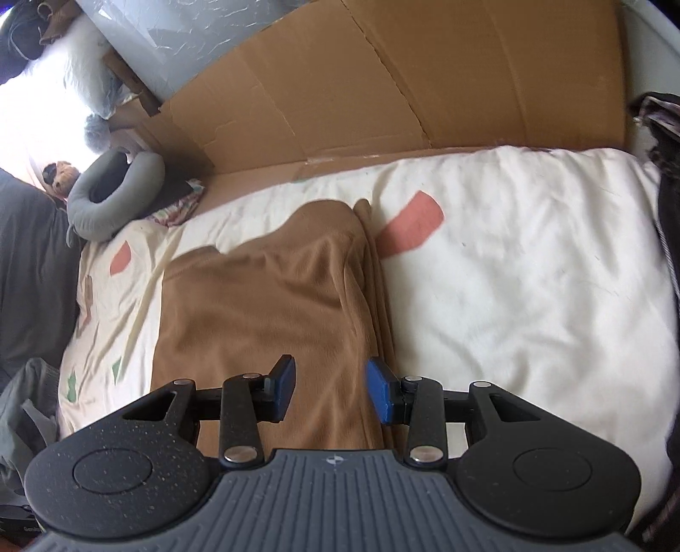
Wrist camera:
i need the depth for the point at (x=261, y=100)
40.5 cm
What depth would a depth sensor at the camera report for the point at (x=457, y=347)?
19.0 cm
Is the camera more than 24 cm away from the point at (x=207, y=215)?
yes
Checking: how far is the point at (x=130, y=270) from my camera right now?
50.3 cm
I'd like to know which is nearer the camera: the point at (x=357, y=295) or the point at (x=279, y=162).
the point at (x=357, y=295)
